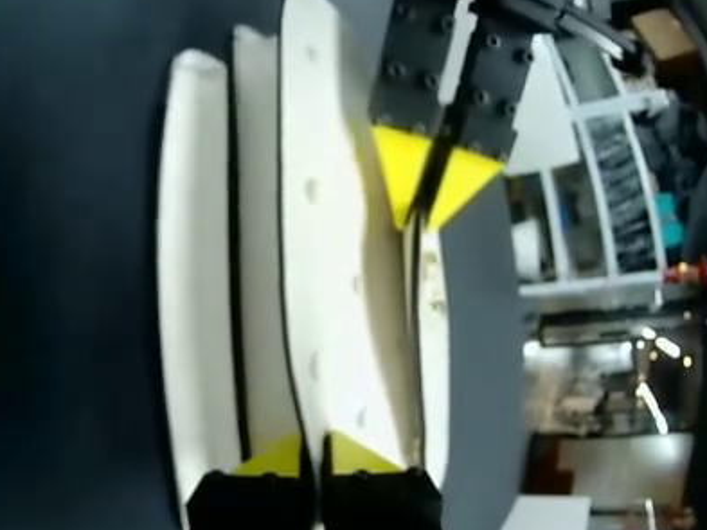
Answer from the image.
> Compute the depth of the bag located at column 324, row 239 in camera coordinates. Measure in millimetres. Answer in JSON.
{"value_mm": 123}
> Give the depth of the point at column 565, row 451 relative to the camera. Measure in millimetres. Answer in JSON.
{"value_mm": 3420}
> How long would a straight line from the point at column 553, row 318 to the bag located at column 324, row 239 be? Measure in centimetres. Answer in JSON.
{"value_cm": 280.3}
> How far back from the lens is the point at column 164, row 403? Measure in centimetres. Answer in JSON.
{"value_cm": 11.6}
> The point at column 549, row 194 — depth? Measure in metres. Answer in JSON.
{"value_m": 2.420}
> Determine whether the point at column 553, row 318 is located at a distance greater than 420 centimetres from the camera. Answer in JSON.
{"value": false}
